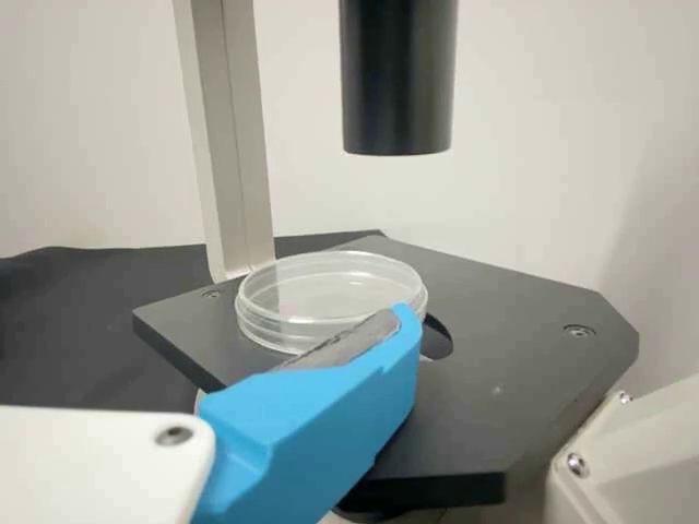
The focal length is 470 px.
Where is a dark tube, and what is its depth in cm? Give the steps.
Position in the image: (397, 76)
Edges: (341, 78), (453, 78)
Size in pixels = 453 - 341 = 112 px
Actual size ≈ 4.3 cm
Distance from the camera = focal length · actual size / size in pixels = 470 · 4.3 / 112 = 18.0 cm
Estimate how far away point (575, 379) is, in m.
0.17
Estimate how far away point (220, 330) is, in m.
0.21
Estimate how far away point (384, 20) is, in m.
0.17
